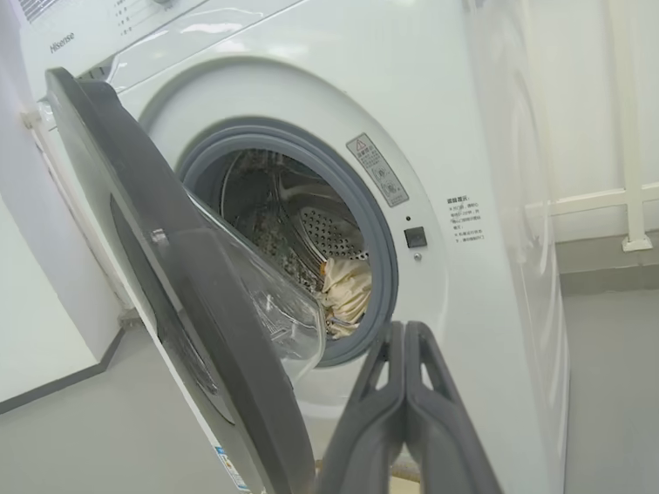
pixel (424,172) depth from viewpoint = 41.7 cm.
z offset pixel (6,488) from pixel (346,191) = 72.3 cm.
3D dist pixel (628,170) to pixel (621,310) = 39.4 cm.
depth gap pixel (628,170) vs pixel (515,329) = 66.8 cm.
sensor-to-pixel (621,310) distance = 98.7 cm.
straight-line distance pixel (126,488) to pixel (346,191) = 95.5 cm.
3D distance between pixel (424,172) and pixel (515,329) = 18.9 cm.
